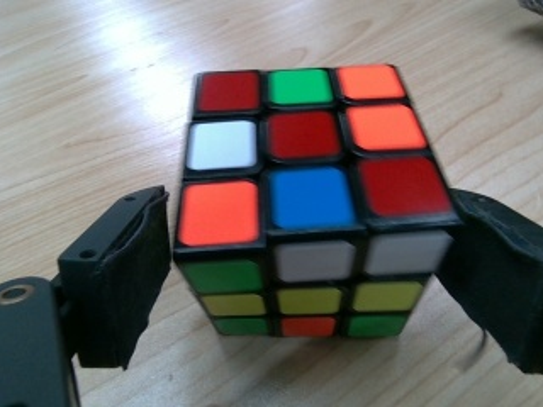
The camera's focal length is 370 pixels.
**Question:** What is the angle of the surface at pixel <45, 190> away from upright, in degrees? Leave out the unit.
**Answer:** 90

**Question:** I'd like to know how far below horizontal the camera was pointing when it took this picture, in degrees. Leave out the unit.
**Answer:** 52

